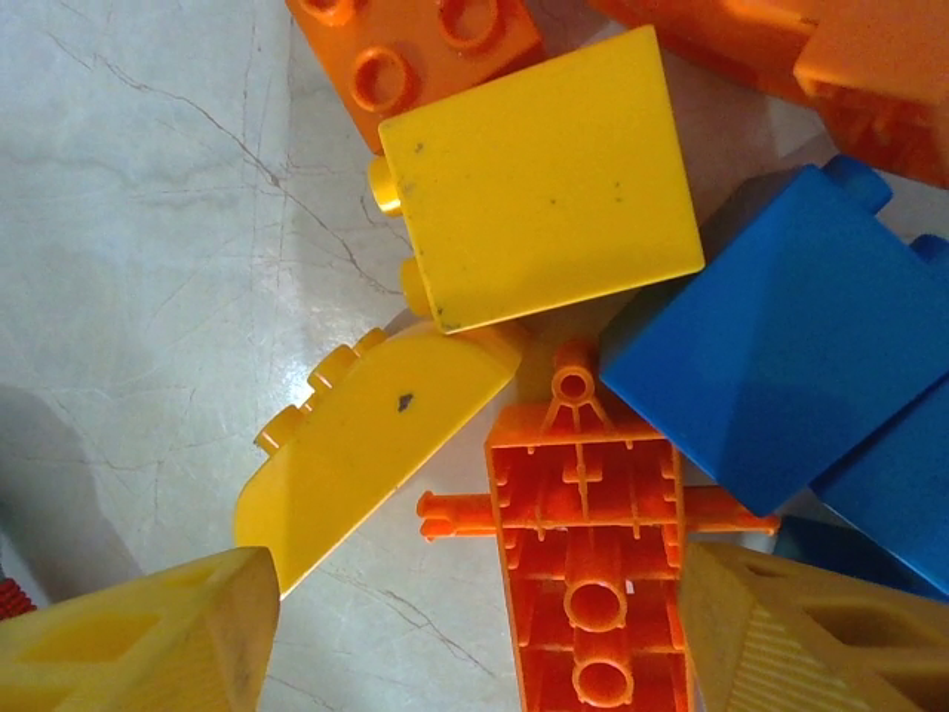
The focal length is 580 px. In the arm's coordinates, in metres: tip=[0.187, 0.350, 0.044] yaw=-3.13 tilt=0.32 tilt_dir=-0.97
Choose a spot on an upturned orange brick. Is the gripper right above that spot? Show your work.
Upturned orange brick: at (593, 551)
Going straight down, the gripper lands at: (487, 545)
Offset right in the picture ≈ 0.019 m
Offset up in the picture ≈ 0.000 m
Picture right, in the arm's axes = (cos(yaw), sin(yaw)) = (cos(-3.13), sin(-3.13)) = (-1.000, -0.012)
Picture up, in the arm's axes = (-sin(yaw), cos(yaw)) = (0.012, -1.000)
Move = offset right · picture right + offset up · picture up = 0.019 · (-1.000, -0.012) + 0.000 · (0.012, -1.000) = (-0.019, 0.000) m
New position = tip + move = (0.187, 0.350) + (-0.019, 0.000) = (0.168, 0.350) m
Length of the move = √((-0.019)² + 0.000²) = 0.019 m
Lined up (within 0.02 m)? 0.019 < 0.02, so yes
